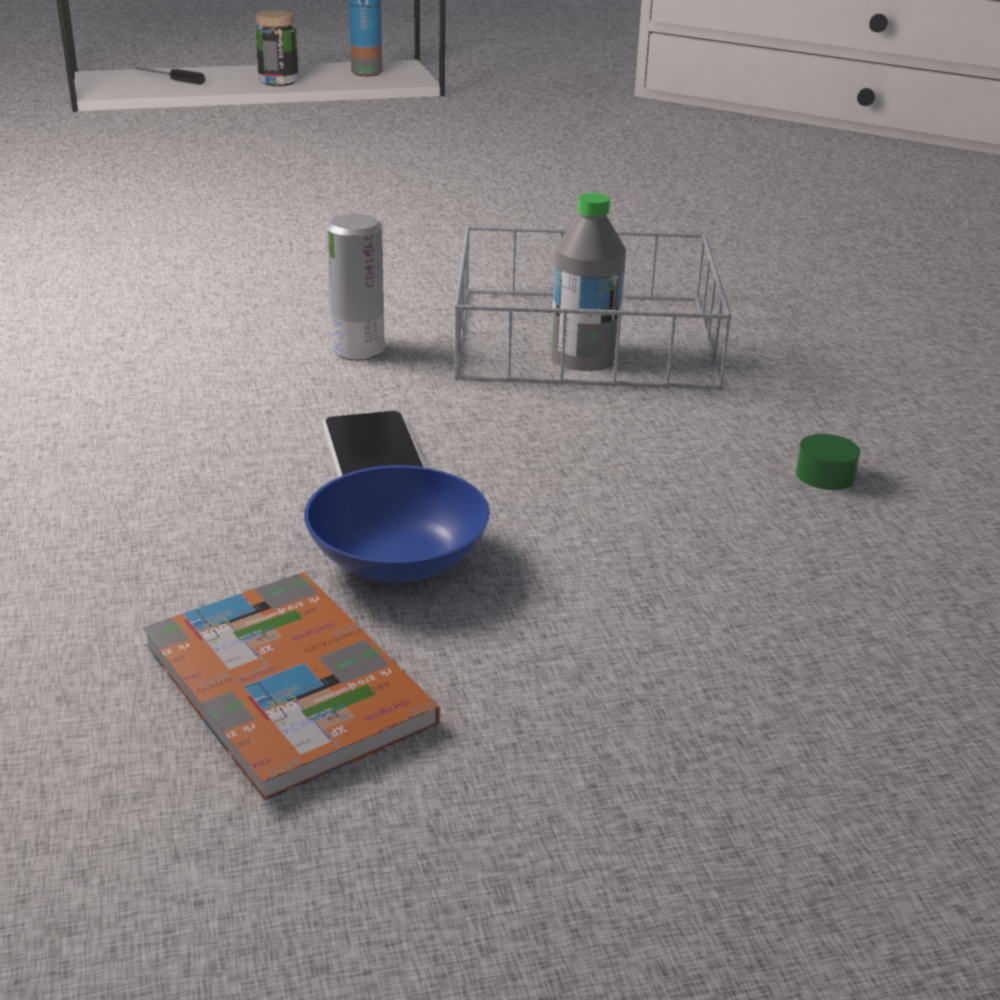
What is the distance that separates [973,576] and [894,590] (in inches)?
2.69

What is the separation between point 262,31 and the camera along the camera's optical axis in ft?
6.898

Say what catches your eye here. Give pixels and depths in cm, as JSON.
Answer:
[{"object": "bottle", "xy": [588, 287], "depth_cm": 123.4}, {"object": "bowl", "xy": [396, 521], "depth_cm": 102.0}]

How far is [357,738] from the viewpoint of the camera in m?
0.792

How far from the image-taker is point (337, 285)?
124.7cm

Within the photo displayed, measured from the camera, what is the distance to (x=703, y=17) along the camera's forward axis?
6.848ft

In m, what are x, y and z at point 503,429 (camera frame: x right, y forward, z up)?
(0.003, 1.171, 0.063)

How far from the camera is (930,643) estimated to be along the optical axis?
914 mm

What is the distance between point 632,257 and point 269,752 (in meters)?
0.936

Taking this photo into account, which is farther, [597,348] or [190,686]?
[597,348]

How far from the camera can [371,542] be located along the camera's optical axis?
3.278ft

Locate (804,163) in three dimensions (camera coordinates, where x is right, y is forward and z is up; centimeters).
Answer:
(44.3, 190.2, 48.9)

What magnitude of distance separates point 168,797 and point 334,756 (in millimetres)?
99

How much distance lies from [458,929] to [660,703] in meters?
0.226

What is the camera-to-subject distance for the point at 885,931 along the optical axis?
2.278 ft

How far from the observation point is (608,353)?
1.277 m

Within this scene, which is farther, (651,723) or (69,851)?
(651,723)

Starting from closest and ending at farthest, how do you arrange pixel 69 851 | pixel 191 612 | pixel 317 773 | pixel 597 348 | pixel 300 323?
pixel 69 851, pixel 317 773, pixel 191 612, pixel 597 348, pixel 300 323
